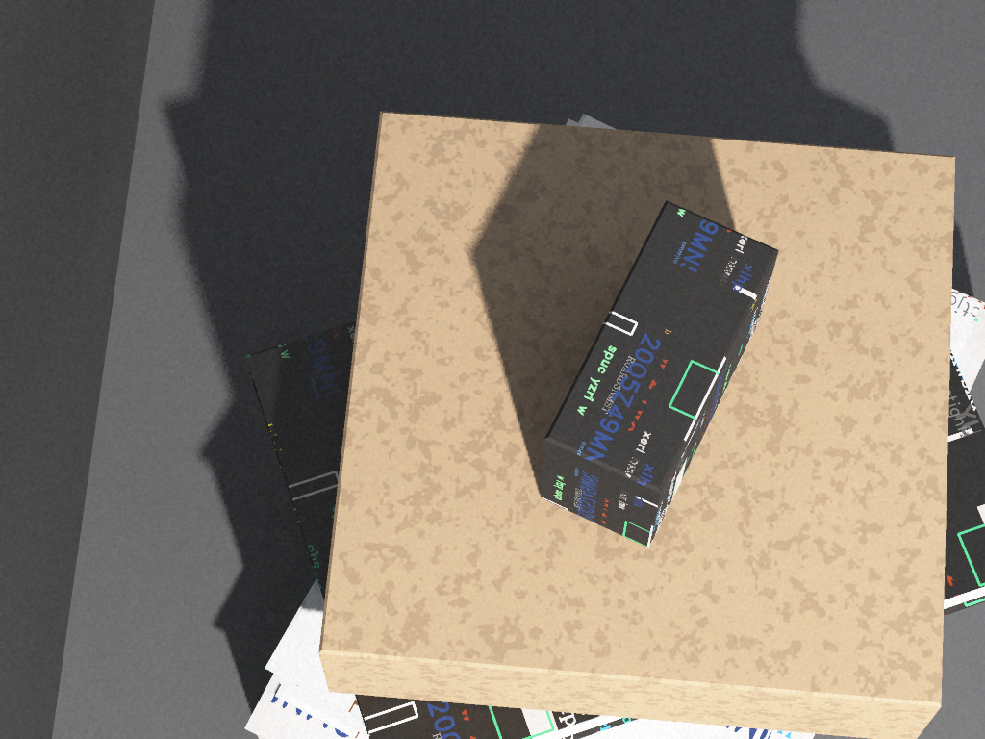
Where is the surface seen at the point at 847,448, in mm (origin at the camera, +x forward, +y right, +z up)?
(620, 88, -20)

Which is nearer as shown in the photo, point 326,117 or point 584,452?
point 584,452

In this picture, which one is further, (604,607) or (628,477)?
(604,607)

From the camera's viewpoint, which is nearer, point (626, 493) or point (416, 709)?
point (626, 493)

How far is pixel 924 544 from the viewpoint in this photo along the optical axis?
612 millimetres

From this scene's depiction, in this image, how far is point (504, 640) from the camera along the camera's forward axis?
60.4 cm

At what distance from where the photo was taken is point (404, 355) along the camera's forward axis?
629 millimetres

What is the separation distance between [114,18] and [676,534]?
25.1cm

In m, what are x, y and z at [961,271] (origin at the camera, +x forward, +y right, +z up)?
(0.779, 0.146, 0.030)

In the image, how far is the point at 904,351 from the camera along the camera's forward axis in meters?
0.629

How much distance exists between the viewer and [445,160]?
0.647 m

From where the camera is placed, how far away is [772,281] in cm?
63.6

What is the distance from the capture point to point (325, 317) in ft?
2.539

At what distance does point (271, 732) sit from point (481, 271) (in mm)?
150

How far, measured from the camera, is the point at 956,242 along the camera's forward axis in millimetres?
783

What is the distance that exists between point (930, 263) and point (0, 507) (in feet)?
0.803

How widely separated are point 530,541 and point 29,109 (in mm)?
169
